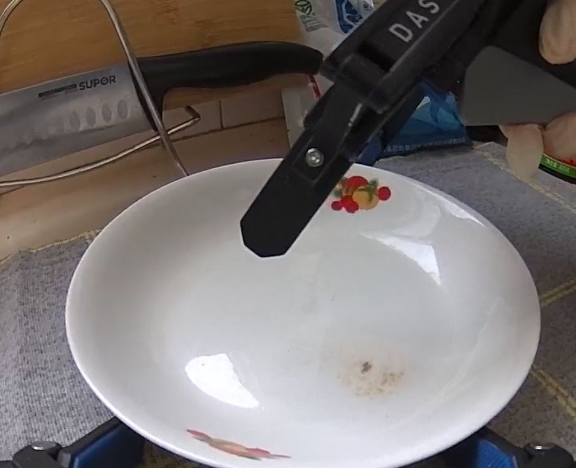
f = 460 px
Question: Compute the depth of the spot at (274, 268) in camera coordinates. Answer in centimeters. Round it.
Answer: I'd estimate 20 cm.

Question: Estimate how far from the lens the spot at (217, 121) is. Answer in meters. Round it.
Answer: Looks like 0.38 m.

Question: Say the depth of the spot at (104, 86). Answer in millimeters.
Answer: The spot at (104, 86) sits about 241 mm away.

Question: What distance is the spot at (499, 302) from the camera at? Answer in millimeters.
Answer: About 151 mm from the camera.

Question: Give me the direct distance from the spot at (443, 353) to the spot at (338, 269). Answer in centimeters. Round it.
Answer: approx 6 cm

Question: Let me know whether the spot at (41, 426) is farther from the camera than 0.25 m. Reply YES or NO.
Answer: NO

